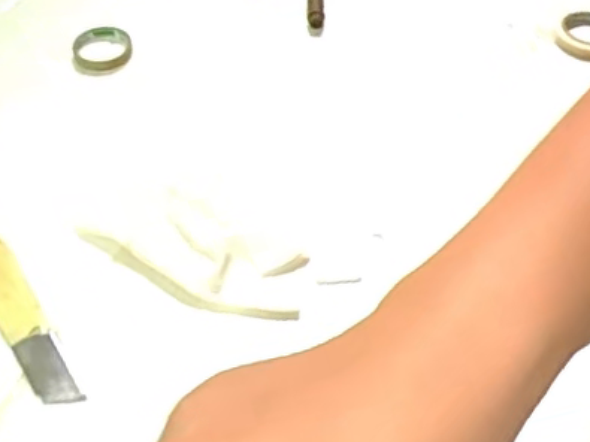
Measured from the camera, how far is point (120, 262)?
39.2cm

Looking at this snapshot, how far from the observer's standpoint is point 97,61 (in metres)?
0.483

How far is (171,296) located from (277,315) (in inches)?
1.93

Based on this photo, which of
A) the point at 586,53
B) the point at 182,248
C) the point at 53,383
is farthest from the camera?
the point at 586,53

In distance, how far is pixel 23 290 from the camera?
14.86 inches

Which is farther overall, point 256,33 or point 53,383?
point 256,33

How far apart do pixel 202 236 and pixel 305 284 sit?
0.180ft

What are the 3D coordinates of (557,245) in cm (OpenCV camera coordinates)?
(7.1, 0.7, 22.4)

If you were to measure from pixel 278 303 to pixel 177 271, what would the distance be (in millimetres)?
50

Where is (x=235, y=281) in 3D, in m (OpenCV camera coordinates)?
(-0.027, 0.028, 0.383)

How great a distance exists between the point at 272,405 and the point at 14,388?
7.34 inches

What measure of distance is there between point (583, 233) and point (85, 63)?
1.113ft

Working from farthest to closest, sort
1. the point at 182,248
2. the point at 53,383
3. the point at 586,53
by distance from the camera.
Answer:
the point at 586,53 → the point at 182,248 → the point at 53,383

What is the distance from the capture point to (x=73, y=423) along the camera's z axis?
1.134ft

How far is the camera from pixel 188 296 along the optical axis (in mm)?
378

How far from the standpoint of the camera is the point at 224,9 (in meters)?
0.535

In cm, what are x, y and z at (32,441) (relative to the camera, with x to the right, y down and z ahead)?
(-10.7, 9.0, 34.3)

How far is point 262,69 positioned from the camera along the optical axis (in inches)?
21.30

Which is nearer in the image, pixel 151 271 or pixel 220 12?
pixel 151 271

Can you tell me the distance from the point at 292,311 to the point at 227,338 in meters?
0.031

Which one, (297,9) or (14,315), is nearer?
(14,315)

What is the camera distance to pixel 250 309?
377 millimetres

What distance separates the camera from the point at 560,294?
21.2cm
